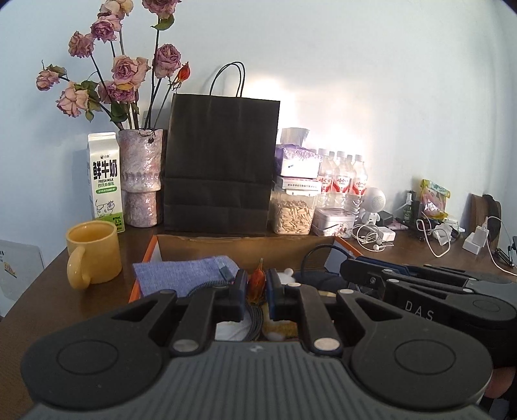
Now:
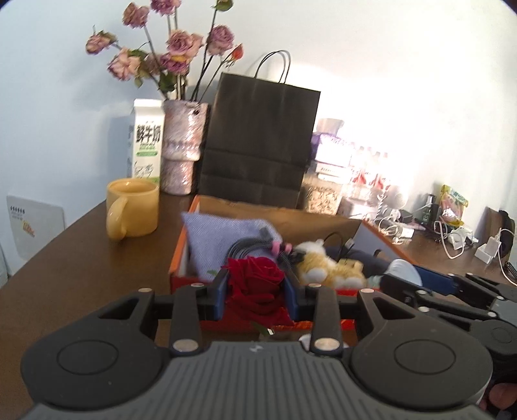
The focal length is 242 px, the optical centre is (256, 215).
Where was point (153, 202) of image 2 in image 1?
[113, 246]
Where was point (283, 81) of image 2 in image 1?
[240, 94]
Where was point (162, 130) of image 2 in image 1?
[118, 164]
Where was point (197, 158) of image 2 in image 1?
[159, 188]
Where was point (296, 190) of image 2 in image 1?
[264, 209]
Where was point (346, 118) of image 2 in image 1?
[311, 126]
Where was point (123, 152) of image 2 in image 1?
[85, 188]
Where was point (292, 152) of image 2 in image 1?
[256, 170]
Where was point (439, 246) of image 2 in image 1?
[424, 246]
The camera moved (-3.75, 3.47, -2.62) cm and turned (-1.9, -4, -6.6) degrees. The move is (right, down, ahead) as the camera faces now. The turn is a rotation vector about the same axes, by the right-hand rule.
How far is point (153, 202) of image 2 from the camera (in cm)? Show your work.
In image 1: (113, 246)
Lens distortion: too large to triangulate
Estimated depth: about 37.8 cm
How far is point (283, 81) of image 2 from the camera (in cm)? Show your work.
In image 1: (240, 94)
Lens distortion: too large to triangulate
Estimated depth: about 60.2 cm
